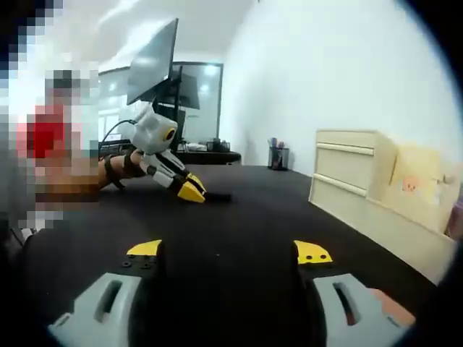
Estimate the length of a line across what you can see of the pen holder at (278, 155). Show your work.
Physical size ≈ 8.5 cm
Edges: (268, 158), (287, 159)
Apparent size = √((287 − 268)² + (159 − 158)²) = 19 px
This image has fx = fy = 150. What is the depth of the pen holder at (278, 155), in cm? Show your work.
Depth = focal length × physical size ÷ apparent size = 150 × 8.5 ÷ 19 = 67.1 cm
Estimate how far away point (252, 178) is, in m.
0.471
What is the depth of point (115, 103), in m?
2.031
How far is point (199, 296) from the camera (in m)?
0.084
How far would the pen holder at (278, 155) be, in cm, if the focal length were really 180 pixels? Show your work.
Depth = focal length × physical size ÷ apparent size = 180 × 8.5 ÷ 19 = 80.5 cm
